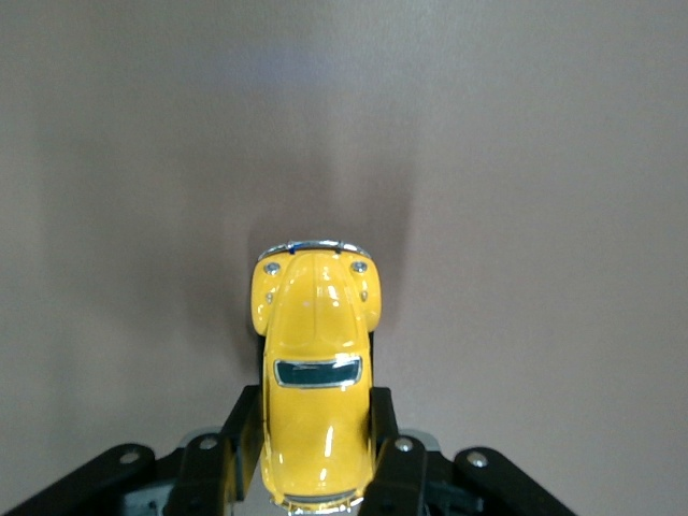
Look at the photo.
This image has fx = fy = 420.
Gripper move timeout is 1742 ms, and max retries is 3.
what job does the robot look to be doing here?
It seems to be picking up or moving an object held in its gripper.
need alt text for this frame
A yellow toy car between the black jaws of a gripper, seen from above against a plain grey surface.
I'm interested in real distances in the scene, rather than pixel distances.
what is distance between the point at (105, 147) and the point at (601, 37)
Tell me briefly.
Around 193 mm.
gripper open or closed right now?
It's closed on an object, with a jaw against each side.
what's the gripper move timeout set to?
The gripper move timeout is 1742 ms.
